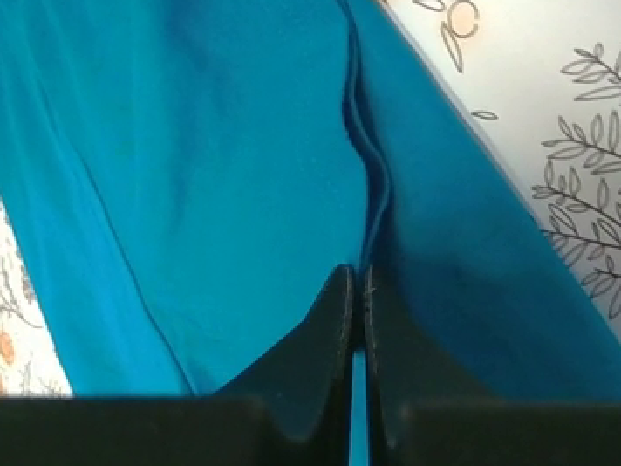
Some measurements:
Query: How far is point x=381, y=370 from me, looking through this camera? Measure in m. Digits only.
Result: 0.089
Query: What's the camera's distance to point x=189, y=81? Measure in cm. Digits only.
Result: 19.0
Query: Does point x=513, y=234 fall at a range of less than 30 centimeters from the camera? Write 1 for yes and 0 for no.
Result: 1
